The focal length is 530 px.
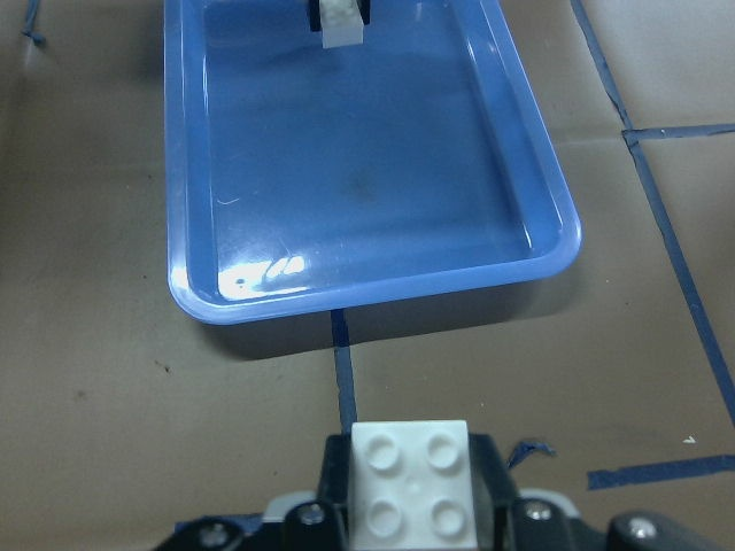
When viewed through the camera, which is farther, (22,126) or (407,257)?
(22,126)

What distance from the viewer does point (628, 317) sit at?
355mm

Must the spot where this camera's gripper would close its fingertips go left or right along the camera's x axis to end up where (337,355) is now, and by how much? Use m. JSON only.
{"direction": "left", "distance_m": 0.033}

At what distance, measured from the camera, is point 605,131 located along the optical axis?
418 millimetres

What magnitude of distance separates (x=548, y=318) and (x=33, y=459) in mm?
328

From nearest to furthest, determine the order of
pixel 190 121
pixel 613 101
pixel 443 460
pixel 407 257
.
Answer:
pixel 443 460 → pixel 407 257 → pixel 190 121 → pixel 613 101

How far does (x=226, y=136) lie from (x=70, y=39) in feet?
0.574

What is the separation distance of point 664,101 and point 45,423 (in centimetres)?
50.4

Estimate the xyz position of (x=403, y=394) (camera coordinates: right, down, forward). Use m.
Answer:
(0.021, 0.074, 0.331)

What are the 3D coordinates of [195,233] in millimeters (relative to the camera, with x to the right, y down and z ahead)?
(-115, -28, 354)

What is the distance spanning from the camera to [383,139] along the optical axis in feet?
1.346

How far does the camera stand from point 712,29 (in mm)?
468

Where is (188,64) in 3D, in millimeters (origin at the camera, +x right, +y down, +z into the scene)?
(-141, -165, 417)

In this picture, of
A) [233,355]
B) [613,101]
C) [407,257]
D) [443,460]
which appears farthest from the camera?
[613,101]

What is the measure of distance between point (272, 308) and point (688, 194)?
315mm

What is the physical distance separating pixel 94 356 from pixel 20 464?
2.84 inches

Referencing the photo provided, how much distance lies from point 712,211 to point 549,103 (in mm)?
146

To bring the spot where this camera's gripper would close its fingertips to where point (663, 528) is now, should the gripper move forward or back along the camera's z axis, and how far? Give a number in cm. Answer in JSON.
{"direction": "back", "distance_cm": 5.8}

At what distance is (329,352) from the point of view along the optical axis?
34.1cm

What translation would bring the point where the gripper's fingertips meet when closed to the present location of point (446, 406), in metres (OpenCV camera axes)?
(0.035, 0.023, 0.168)

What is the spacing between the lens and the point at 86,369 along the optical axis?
1.098 feet

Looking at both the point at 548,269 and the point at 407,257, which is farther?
the point at 407,257

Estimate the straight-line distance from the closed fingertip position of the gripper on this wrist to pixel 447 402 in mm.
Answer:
175

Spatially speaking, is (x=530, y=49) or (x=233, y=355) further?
(x=530, y=49)

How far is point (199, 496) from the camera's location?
306 mm

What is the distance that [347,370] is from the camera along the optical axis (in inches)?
13.26

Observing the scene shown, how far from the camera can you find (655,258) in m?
0.373
